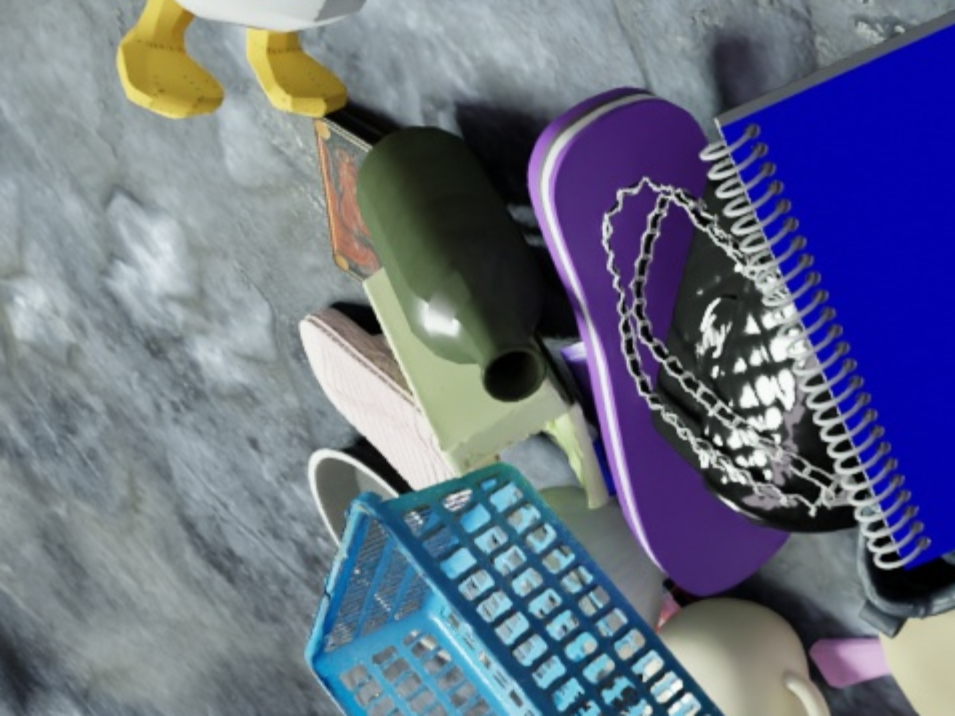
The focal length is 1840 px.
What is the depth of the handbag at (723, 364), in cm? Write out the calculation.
Opposite edges: (656, 190), (811, 531)
Physical size across the view ≈ 16.2 cm
Size in pixels = √((811 − 656)² + (531 − 190)²) = 375 px
Depth = focal length × physical size ÷ size in pixels = 1840 × 16.2 ÷ 375 = 79.5 cm
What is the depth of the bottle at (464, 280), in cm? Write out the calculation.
Opposite edges: (396, 130), (523, 398)
Physical size across the view ≈ 14.9 cm
Size in pixels = √((523 − 396)² + (398 − 130)²) = 297 px
Depth = focal length × physical size ÷ size in pixels = 1840 × 14.9 ÷ 297 = 92.3 cm
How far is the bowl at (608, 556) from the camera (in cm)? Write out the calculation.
Opposite edges: (547, 487), (659, 623)
Physical size across the view ≈ 10.5 cm
Size in pixels = √((659 − 547)² + (623 − 487)²) = 176 px
Depth = focal length × physical size ÷ size in pixels = 1840 × 10.5 ÷ 176 = 109.8 cm
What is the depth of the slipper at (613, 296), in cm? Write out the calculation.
Opposite edges: (606, 91), (705, 596)
Physical size across the view ≈ 25.5 cm
Size in pixels = √((705 − 606)² + (596 − 91)²) = 515 px
Depth = focal length × physical size ÷ size in pixels = 1840 × 25.5 ÷ 515 = 91.1 cm
